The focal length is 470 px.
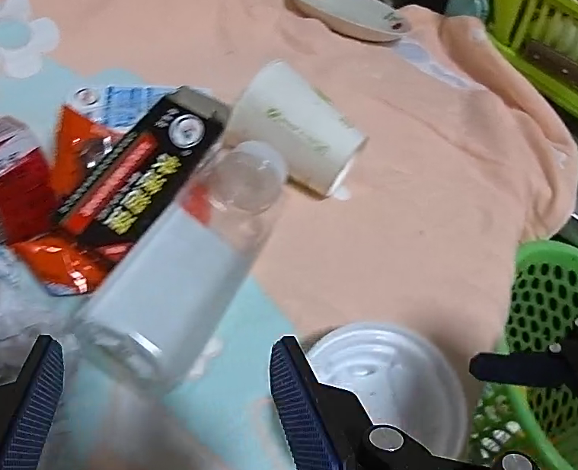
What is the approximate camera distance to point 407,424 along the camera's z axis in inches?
9.05

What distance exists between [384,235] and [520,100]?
36.9 centimetres

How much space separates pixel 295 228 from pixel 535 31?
48.9 centimetres

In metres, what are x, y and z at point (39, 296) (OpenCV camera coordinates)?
(-0.132, 0.034, 0.224)

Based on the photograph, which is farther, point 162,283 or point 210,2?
point 210,2

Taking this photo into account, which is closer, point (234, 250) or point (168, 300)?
point (168, 300)

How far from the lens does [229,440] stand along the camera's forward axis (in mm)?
203

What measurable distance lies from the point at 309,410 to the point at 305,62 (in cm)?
43.9

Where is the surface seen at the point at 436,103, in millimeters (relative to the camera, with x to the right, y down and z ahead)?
(170, -141, 491)

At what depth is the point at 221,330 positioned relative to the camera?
24.2cm

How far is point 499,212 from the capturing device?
37.9cm

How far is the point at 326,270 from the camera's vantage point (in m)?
0.290

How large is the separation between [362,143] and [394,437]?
0.251m

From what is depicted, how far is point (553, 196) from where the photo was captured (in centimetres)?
44.2

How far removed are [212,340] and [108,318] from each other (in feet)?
0.178

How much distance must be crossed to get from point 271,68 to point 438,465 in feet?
0.922

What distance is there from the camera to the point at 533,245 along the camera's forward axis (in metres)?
0.430

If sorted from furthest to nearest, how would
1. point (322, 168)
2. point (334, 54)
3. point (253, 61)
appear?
point (334, 54) > point (253, 61) > point (322, 168)

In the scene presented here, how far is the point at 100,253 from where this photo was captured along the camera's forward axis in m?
0.214

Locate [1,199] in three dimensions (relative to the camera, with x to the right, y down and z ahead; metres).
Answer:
(-0.138, -0.018, 0.197)

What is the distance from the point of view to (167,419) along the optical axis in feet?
0.662

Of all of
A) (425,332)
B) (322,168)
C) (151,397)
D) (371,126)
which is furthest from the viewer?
(371,126)

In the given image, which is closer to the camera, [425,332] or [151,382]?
[151,382]
